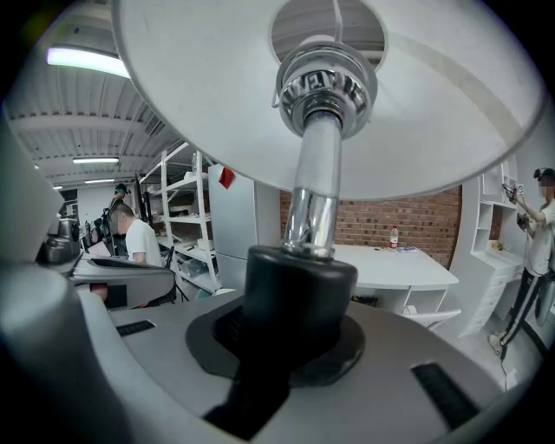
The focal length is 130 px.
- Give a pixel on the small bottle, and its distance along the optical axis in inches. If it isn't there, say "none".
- x=394, y=237, 35.0 inches
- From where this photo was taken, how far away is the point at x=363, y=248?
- Approx. 41.3 inches
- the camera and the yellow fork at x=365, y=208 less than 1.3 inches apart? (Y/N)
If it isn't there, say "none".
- none
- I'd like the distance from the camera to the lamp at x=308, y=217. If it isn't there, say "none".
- Approx. 2.0 inches
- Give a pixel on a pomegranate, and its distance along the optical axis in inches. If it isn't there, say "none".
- none
